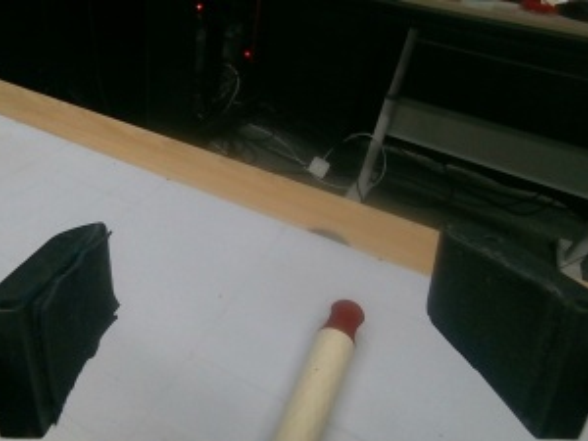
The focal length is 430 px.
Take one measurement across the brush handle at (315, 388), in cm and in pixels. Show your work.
Real size ≈ 2.0 cm
Endpoints: (298, 381), (334, 397)
Size in pixels = √((334 − 298)² + (397 − 381)²) = 39 px
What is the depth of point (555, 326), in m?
0.066
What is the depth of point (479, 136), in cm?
141.5
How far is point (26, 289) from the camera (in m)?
0.070
